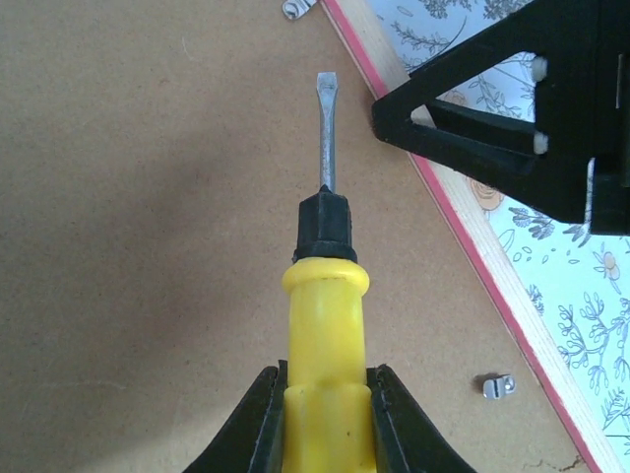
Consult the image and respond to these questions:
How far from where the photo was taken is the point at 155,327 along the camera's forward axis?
0.12 m

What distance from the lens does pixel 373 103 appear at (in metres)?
0.16

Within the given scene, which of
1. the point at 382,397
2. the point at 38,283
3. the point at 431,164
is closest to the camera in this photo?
the point at 382,397

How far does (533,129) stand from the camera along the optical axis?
0.16 m

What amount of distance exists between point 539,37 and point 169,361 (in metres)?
0.14

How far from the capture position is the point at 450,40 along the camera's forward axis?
212 millimetres

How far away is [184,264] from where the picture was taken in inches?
5.12

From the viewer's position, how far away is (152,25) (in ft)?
0.45

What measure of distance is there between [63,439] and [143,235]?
0.06 m

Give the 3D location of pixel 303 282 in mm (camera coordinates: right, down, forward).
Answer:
(-2, 9, 88)

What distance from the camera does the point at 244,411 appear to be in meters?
0.07

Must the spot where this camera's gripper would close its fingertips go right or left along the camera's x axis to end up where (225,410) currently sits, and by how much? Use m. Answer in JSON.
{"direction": "left", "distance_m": 0.030}

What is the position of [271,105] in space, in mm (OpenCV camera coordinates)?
(-15, -46, 150)

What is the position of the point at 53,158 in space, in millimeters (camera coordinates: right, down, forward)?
(-73, -22, 119)

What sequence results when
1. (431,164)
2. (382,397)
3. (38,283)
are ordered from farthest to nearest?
1. (431,164)
2. (38,283)
3. (382,397)

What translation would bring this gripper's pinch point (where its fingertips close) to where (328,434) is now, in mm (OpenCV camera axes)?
(0, -1, -24)

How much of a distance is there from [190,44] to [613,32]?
0.12 metres

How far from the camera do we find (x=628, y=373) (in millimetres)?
240

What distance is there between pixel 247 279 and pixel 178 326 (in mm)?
25

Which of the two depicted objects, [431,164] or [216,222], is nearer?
[216,222]

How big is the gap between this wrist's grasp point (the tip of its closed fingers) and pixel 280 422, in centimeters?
2.9

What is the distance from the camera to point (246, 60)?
0.487 feet

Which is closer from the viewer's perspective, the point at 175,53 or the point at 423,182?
the point at 175,53

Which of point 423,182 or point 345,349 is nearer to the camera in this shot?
point 345,349

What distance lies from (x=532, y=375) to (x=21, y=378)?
0.19 m

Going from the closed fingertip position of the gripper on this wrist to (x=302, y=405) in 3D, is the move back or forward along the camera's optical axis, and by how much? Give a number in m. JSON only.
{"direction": "back", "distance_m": 0.021}

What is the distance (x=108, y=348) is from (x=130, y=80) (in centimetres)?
8.0
